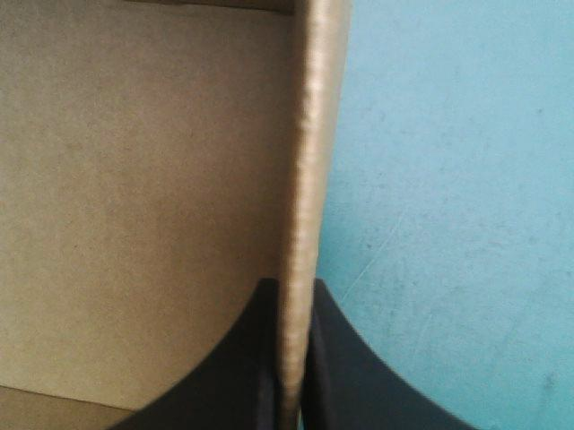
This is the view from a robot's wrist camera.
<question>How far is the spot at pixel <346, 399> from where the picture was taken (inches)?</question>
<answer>2.6 inches</answer>
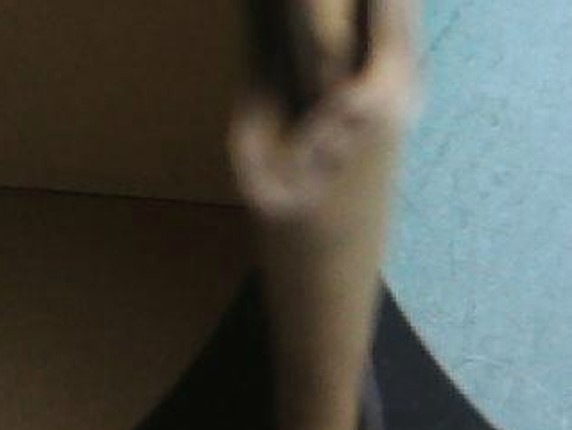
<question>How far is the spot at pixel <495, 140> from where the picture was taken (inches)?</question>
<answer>9.5 inches</answer>
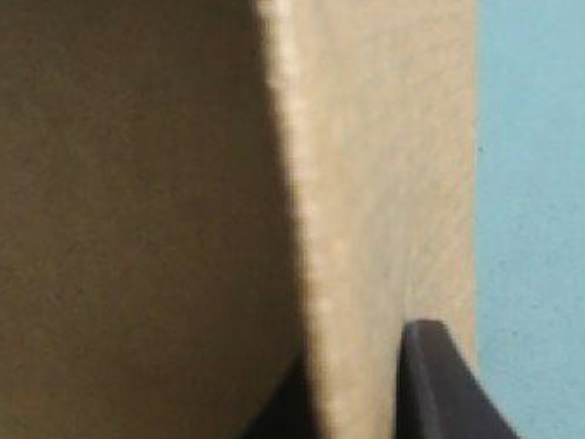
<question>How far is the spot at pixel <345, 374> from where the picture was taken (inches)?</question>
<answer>3.1 inches</answer>
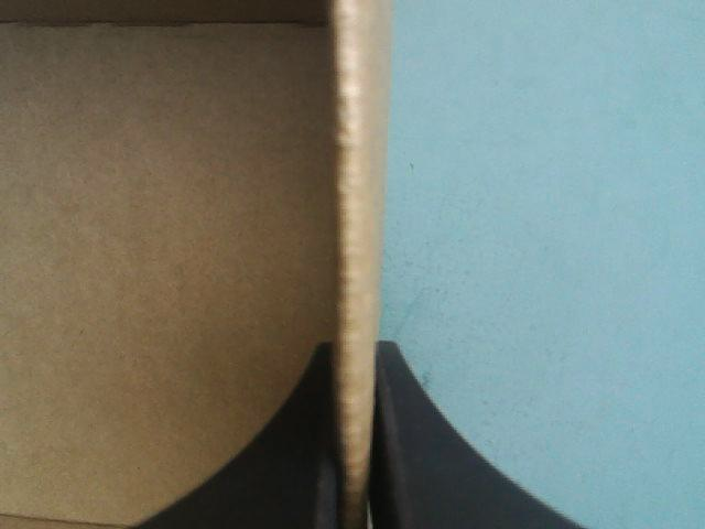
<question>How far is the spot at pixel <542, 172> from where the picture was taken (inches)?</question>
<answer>14.9 inches</answer>
